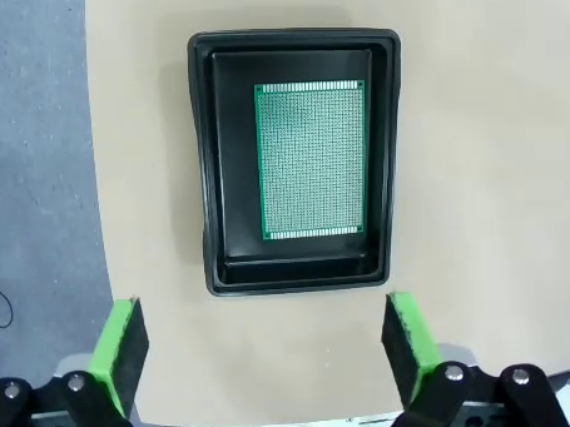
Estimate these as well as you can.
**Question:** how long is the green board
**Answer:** about 4.6 inches

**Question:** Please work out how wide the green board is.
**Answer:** about 3.2 inches

